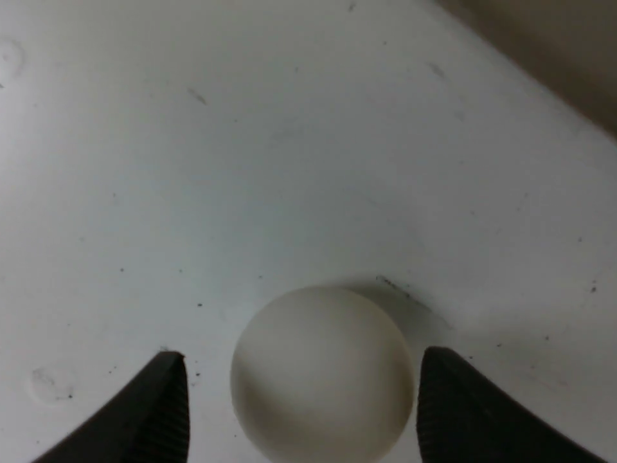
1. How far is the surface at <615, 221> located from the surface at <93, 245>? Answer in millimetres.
131 mm
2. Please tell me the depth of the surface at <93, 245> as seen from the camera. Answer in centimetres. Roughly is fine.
14 cm
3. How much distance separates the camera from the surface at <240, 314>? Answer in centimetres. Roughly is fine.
14 cm
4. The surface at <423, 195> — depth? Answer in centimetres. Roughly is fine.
15 cm
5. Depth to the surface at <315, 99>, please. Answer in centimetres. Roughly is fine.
14 cm
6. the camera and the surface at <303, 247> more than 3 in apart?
Yes
